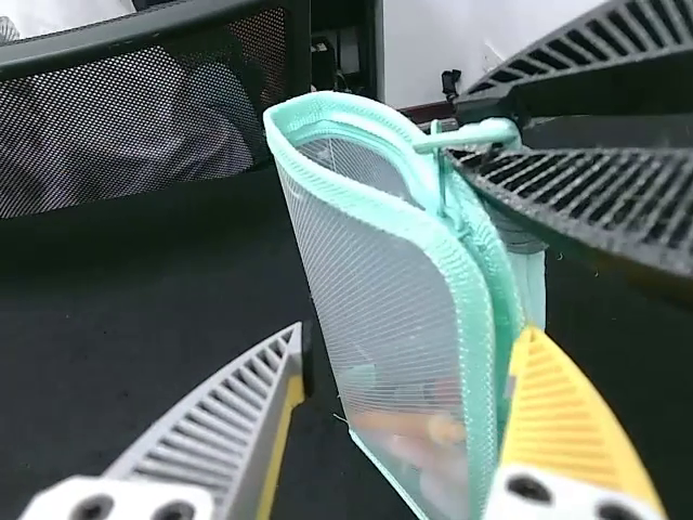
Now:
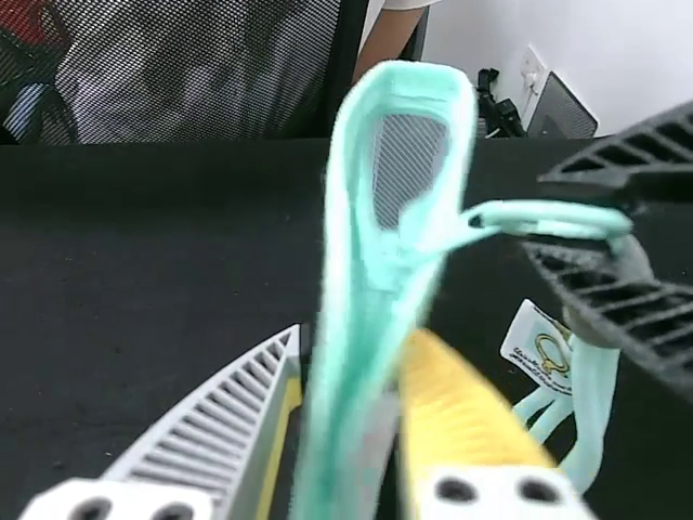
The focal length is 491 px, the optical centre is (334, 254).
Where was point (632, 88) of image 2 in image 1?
hidden
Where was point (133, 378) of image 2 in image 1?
[141, 417]
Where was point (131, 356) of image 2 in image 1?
[137, 397]
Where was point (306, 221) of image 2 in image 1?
[288, 243]
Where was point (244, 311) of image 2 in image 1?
[239, 337]
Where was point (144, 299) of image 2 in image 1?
[142, 341]
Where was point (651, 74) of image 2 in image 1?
hidden
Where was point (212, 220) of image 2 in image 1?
[198, 256]
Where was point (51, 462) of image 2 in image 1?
hidden
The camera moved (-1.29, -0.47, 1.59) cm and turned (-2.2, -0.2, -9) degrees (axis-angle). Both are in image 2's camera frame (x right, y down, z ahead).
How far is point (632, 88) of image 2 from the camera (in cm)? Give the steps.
Same point in image 1: hidden, so can't triangulate
Depth by eye ≈ 114.9 cm
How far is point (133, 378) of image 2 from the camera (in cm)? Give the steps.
Same point in image 1: (141, 417)
Lens distortion: small
Without the rotation = (141, 417) rotated by (2.2, 0.2, 9) degrees = (124, 365)
Parallax in y = 365 - 378 = -13 px
Pixels from centre = 365 - 254 = 111 px
Depth = (focal length * move down - pixels from centre * move ahead) / parallax = (491 * (-0.47) - 111 * 1.59) / (-13) = (-230.77 - 176.49) / (-13) = -407.26 / (-13) = 31.3 cm
